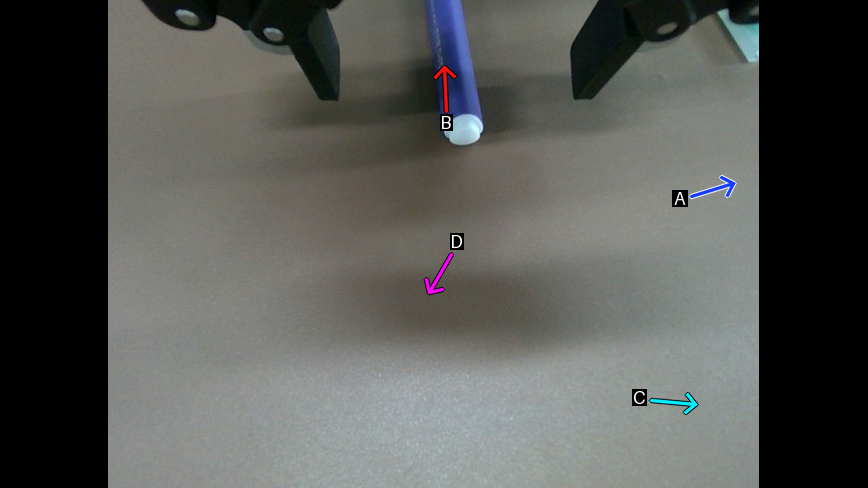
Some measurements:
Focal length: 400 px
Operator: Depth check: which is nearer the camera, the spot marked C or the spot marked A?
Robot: spot marked C
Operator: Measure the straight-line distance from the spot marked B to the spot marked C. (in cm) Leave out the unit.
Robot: 14.7
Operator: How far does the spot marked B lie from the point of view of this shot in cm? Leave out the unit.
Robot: 15.5
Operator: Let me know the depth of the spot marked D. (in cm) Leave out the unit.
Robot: 13.6
